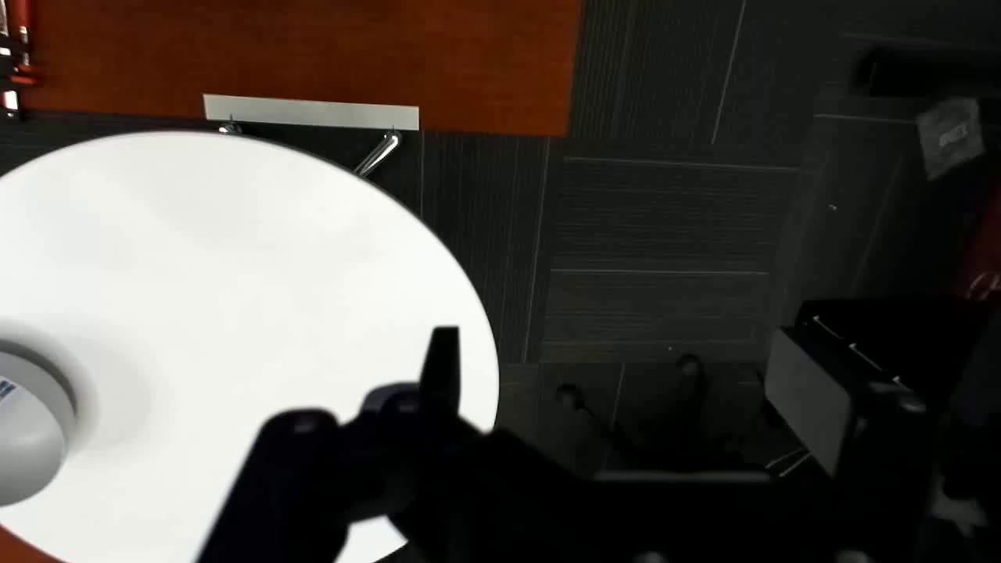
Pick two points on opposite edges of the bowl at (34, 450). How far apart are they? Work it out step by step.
Real span ≈ 13.0 cm
Edge pixels: (37, 365), (37, 493)
Span in the image = 493 - 365 = 128 px
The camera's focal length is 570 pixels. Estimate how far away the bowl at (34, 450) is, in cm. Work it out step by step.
Distance from the camera = focal length × real span / span in the image = 570 × 13.0 / 128 = 57.9 cm
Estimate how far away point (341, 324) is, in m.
0.626
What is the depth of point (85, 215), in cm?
53.5
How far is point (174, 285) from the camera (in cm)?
57.8
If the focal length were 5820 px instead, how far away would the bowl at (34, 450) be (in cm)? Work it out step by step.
Distance from the camera = focal length × real span / span in the image = 5820 × 13.0 / 128 = 591.1 cm
